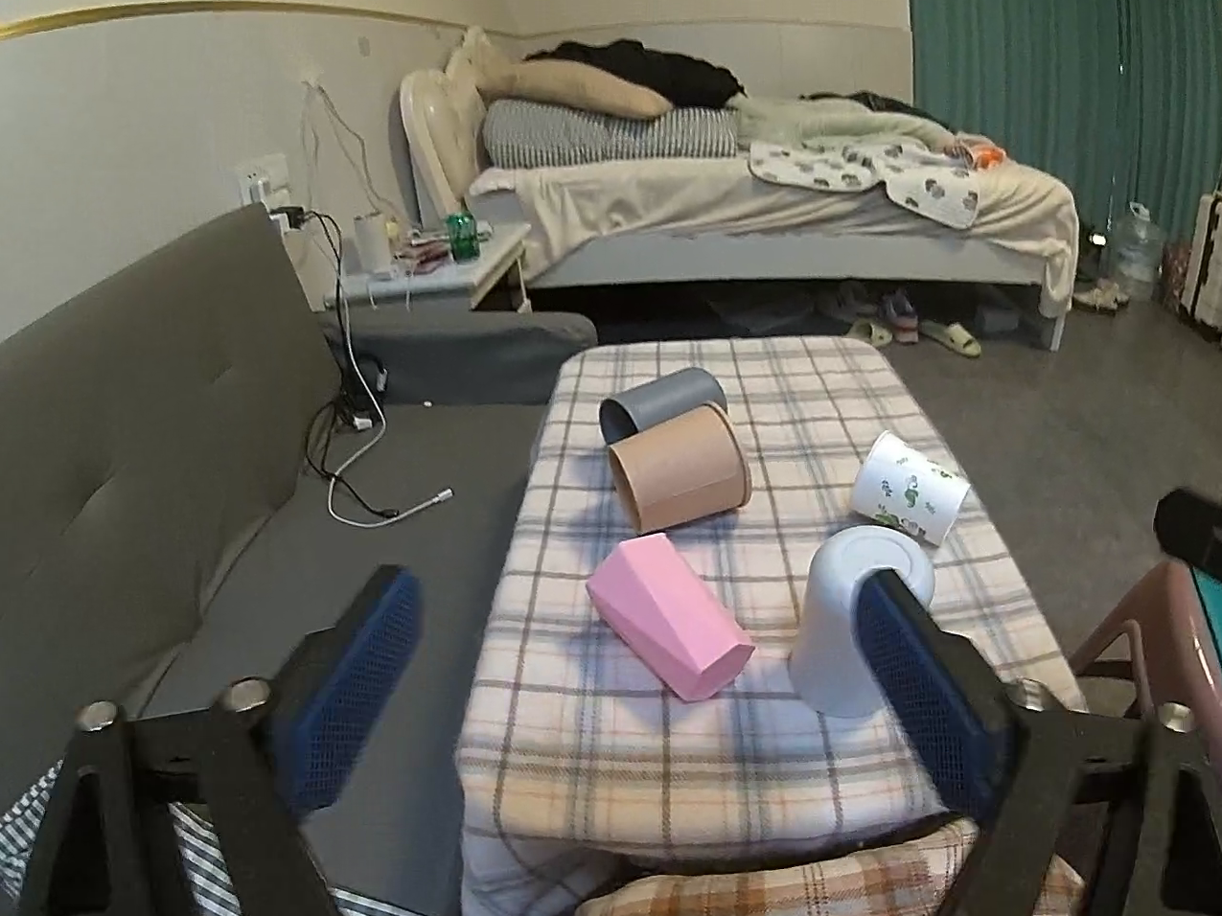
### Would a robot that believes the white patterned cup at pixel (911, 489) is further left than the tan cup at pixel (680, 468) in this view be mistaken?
yes

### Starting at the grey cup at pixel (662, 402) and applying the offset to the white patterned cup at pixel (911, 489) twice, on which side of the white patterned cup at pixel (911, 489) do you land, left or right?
right

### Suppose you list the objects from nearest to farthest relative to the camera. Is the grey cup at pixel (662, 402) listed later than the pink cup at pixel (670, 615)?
yes

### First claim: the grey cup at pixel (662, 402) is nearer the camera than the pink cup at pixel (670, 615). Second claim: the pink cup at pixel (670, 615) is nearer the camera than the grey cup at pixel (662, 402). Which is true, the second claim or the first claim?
the second claim

